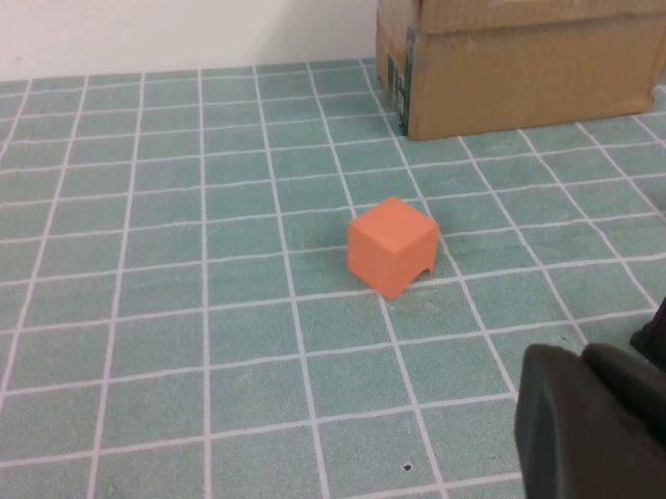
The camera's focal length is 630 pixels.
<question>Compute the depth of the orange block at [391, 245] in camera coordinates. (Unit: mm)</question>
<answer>330 mm or so.</answer>
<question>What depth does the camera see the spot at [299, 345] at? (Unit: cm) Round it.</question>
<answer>The depth is 33 cm.</answer>
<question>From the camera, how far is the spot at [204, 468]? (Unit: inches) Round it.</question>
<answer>Its depth is about 11 in.</answer>
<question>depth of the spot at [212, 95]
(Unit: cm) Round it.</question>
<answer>Depth: 54 cm.</answer>
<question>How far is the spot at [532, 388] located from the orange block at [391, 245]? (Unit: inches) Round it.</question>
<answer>Around 9 in, point to point.</answer>
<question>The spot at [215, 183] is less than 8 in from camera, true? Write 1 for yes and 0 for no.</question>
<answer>0</answer>
